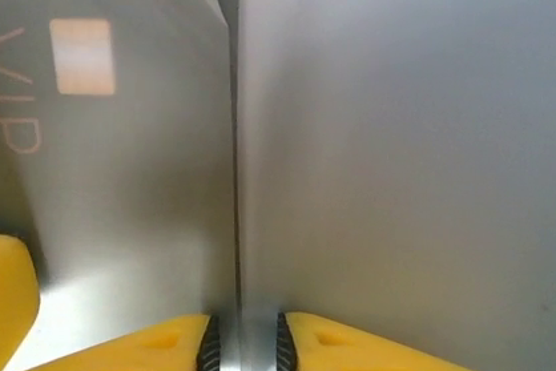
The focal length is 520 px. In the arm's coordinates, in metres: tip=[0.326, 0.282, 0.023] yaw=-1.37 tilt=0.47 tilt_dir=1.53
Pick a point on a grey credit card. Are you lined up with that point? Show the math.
Grey credit card: pixel (73, 97)
Going straight down, the gripper lands at: (248, 334)
Offset right in the picture ≈ -0.028 m
Offset up in the picture ≈ 0.042 m
Picture right, in the arm's axes = (cos(yaw), sin(yaw)) = (cos(-1.37), sin(-1.37)) = (0.199, -0.980)
Picture up, in the arm's axes = (-sin(yaw), cos(yaw)) = (0.980, 0.199)
Move = offset right × picture right + offset up × picture up = -0.028 × (0.199, -0.980) + 0.042 × (0.980, 0.199) = (0.036, 0.036) m
Target = tip + move = (0.326, 0.282) + (0.036, 0.036) = (0.362, 0.318) m
Distance to move = √(0.036² + 0.036²) = 0.051 m
Lined up (within 0.02 m)? 0.051 ≥ 0.02, so no
